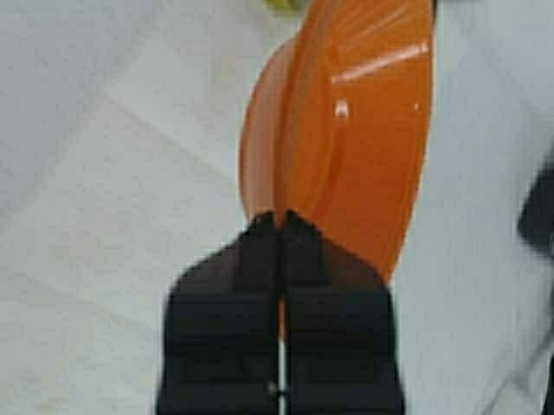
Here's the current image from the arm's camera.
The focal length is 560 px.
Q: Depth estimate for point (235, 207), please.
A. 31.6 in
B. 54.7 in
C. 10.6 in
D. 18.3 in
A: D
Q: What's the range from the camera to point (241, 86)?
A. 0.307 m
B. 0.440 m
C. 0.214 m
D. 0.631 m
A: B
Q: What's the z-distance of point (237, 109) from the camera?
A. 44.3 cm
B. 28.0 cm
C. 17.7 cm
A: A
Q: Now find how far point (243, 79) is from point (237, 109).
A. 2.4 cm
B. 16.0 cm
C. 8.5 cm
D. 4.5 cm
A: A
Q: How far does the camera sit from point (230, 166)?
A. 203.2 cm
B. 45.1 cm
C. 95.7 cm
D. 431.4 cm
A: B
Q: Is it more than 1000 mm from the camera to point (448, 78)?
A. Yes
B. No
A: B
